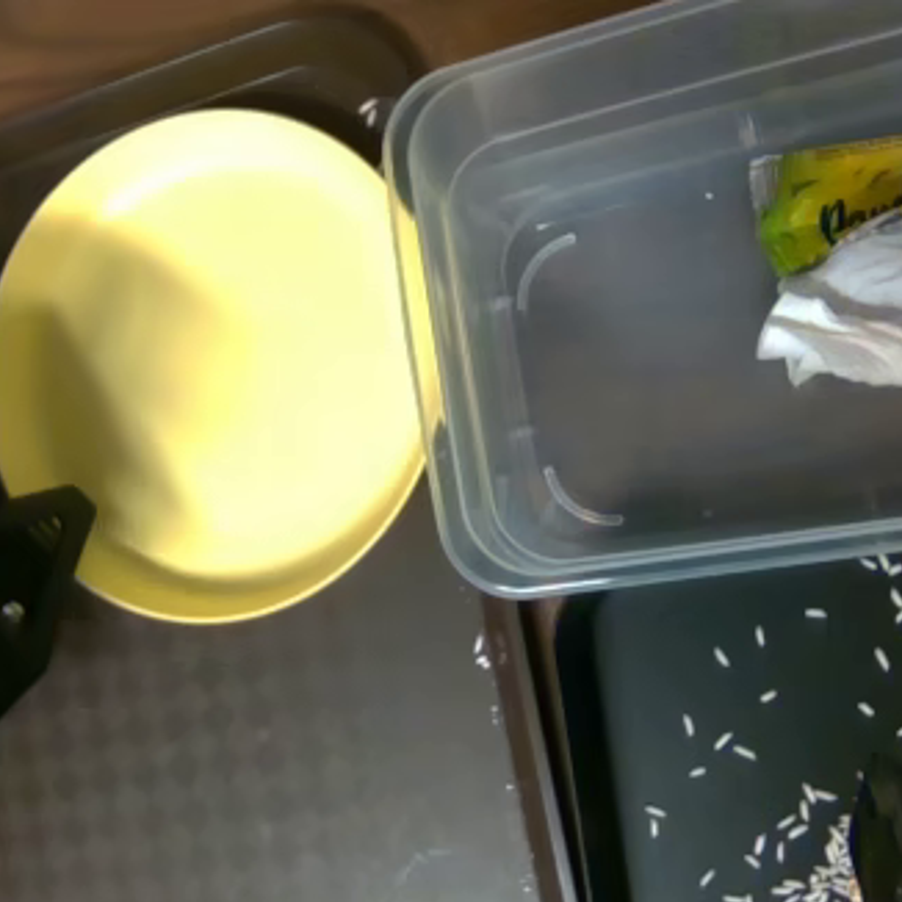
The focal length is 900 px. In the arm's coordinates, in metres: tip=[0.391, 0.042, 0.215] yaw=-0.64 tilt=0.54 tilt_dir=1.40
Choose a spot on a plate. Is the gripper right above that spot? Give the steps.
Plate: pixel (200, 377)
Where the gripper would land: (568, 629)
Error right in the picture ≈ -0.140 m
Error up in the picture ≈ 0.090 m
Picture right, in the arm's axes = (cos(yaw), sin(yaw)) = (cos(-0.64), sin(-0.64)) = (0.802, -0.597)
Picture up, in the arm's axes = (-sin(yaw), cos(yaw)) = (0.597, 0.802)
Move = error right × picture right + error up × picture up = -0.140 × (0.802, -0.597) + 0.090 × (0.597, 0.802) = (-0.059, 0.156) m
New position = tip + move = (0.391, 0.042) + (-0.059, 0.156) = (0.332, 0.198) m
Length of the move = √((-0.059)² + 0.156²) = 0.167 m
Lined up (within 0.02 m)? 0.167 ≥ 0.02, so no
